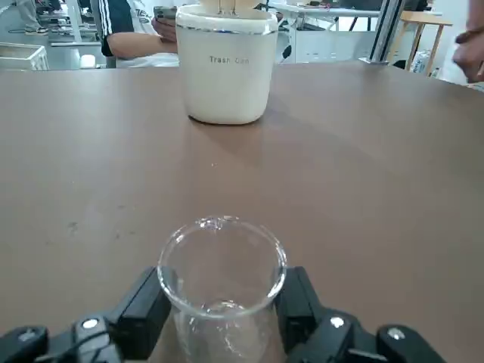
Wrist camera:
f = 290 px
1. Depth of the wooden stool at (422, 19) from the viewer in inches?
Relative to the camera, the wooden stool at (422, 19) sits at a depth of 83.6 in.
